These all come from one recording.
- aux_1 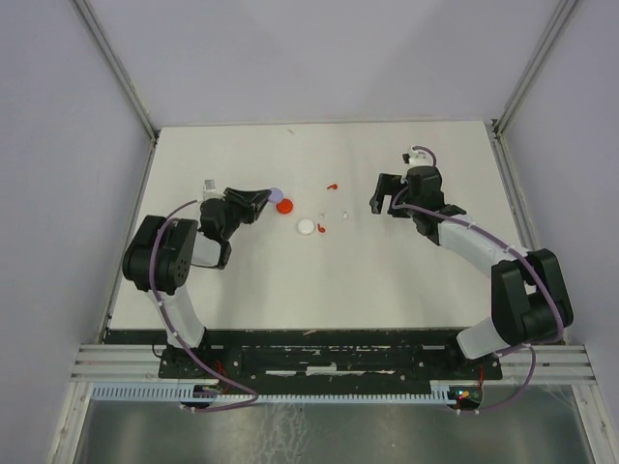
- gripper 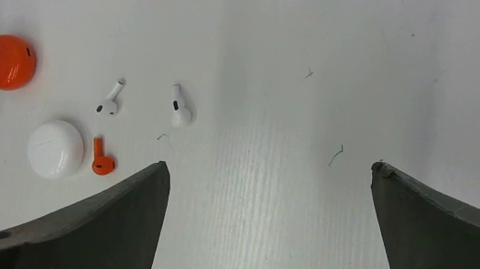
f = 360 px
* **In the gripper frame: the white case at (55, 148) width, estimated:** 1.8 in
